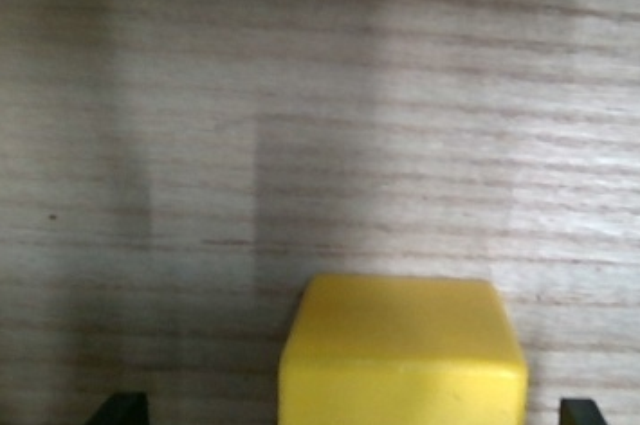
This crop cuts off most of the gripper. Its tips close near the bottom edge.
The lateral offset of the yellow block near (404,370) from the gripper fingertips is 0.010 m to the right.
